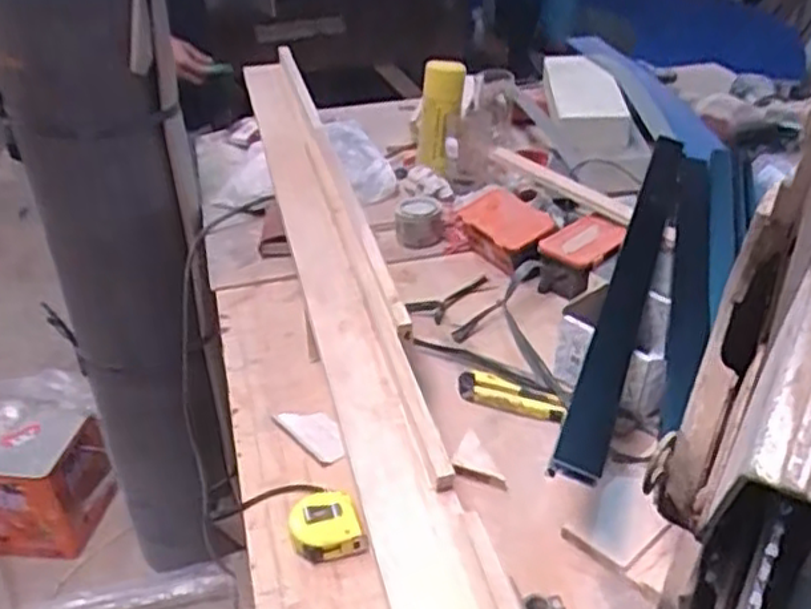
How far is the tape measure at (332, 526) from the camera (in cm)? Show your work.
Edge pixels: (290, 536), (358, 515)
True size ≈ 6.9 cm
Apparent size = √((358 - 290)² + (536 - 515)²) = 71 px
Focal length ≈ 820 px
Distance from the camera = focal length × true size / apparent size = 820 × 6.9 / 71 = 79.7 cm
